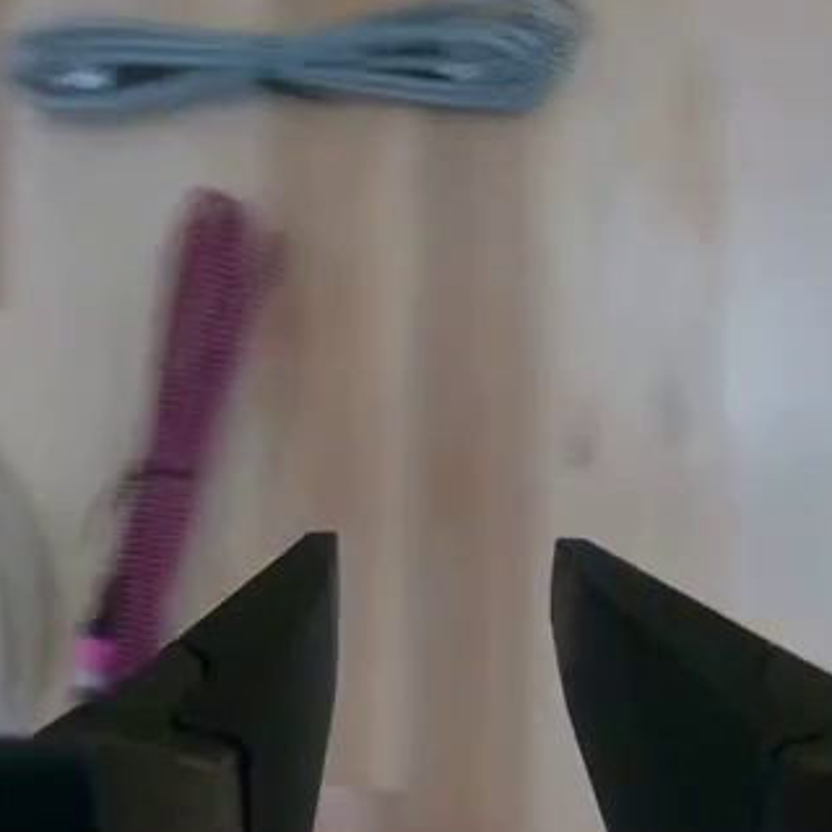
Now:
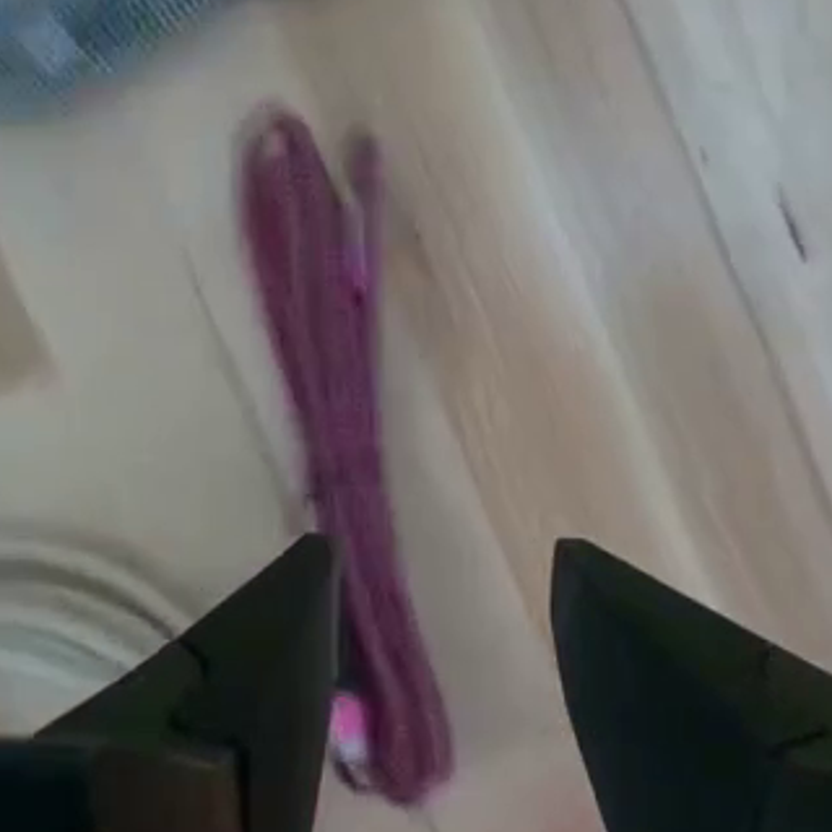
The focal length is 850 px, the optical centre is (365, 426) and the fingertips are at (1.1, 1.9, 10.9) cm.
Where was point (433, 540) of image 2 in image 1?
[217, 547]
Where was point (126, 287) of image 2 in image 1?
[80, 269]
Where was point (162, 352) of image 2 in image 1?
[84, 325]
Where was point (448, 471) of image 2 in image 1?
[244, 505]
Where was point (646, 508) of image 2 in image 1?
[378, 594]
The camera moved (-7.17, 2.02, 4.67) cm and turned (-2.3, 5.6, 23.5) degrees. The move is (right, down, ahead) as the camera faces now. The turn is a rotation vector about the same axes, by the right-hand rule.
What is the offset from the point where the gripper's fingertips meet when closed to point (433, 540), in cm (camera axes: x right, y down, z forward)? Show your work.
Match in image 1: (217, 547)
Lens distortion: small
Without the rotation = (217, 547) rotated by (2.3, -5.6, -23.5) degrees = (188, 582)
Parallax in x = 188 − 433 = -245 px
Pixels from centre = 188 − 365 = -177 px
Depth = (focal length × move right − pixels from centre × move ahead) ÷ parallax = (850 × (-7.17) − (-177) × 4.67) ÷ (-245) = (-6094.5 − (-826.59)) ÷ (-245) = -5267.91 ÷ (-245) = 21.5 cm
Right of the camera = (x − centre x) × depth ÷ focal length = (433 − 365) × 21.5 ÷ 850 = 1.7 cm
Down from the camera = (y − centre y) × depth ÷ focal length = (540 − 426) × 21.5 ÷ 850 = 2.9 cm
Offset = (right, down, depth) − fingertips = (1.7, 2.9, 21.5) − (1.1, 1.9, 10.9) = (0.6, 1.0, 10.6) cm
Would closing now pinch that exact spot? no
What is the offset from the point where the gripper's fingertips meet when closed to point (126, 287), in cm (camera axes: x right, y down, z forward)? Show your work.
Match in image 1: (80, 269)
Lens distortion: small
Without the rotation = (80, 269) rotated by (2.3, -5.6, -23.5) degrees = (-64, 378)
Parallax in x = -64 − 126 = -190 px
Pixels from centre = -64 − 365 = -429 px
Depth = (focal length × move right − pixels from centre × move ahead) ÷ parallax = (850 × (-7.17) − (-429) × 4.67) ÷ (-190) = (-6094.5 − (-2003.43)) ÷ (-190) = -4091.07 ÷ (-190) = 21.5 cm
Right of the camera = (x − centre x) × depth ÷ focal length = (126 − 365) × 21.5 ÷ 850 = -6.0 cm
Down from the camera = (y − centre y) × depth ÷ focal length = (287 − 426) × 21.5 ÷ 850 = -3.5 cm
Offset = (right, down, depth) − fingertips = (-6.0, -3.5, 21.5) − (1.1, 1.9, 10.9) = (-7.1, -5.4, 10.6) cm
Would closing now pinch that exact spot? no
